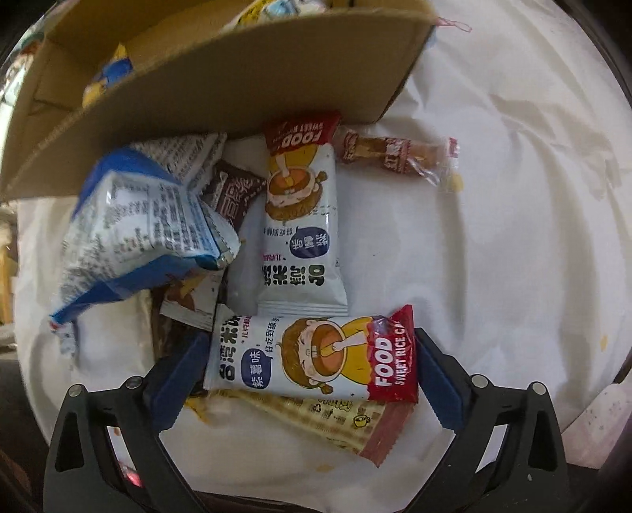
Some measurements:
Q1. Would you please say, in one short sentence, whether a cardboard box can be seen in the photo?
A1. Yes, a brown cardboard box can be seen.

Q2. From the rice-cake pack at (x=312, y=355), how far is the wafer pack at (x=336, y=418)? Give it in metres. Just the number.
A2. 0.034

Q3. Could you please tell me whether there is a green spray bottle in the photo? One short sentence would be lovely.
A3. No, there is no green spray bottle in view.

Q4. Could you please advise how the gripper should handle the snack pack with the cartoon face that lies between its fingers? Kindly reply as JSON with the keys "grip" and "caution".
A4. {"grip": "Close the fingers gently on the two ends of the pack and lift it slowly.", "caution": "Avoid squeezing hard, as the wrapper could tear and the snack inside could be crushed."}

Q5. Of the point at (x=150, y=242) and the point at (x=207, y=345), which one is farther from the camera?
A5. point at (x=207, y=345)

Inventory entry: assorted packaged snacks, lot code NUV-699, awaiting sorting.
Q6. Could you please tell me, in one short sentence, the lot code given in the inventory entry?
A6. The lot code is NUV-699.

